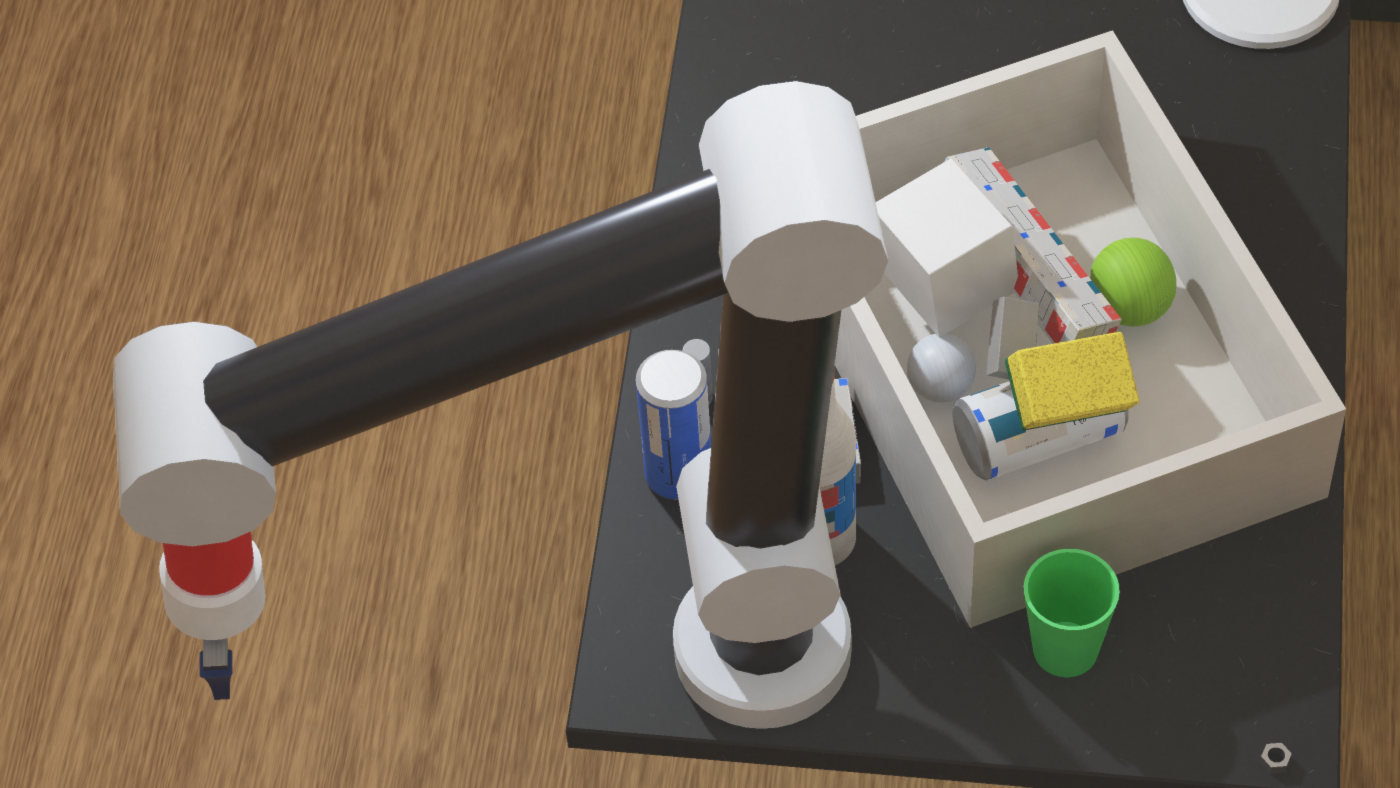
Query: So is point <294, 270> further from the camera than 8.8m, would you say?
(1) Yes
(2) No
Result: (2)
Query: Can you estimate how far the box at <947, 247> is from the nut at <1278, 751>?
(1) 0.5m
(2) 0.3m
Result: (1)
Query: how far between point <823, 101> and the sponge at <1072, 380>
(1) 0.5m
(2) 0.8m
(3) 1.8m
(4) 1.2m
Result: (1)
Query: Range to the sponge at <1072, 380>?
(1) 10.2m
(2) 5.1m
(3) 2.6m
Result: (3)
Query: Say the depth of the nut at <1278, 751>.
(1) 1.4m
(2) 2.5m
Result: (2)
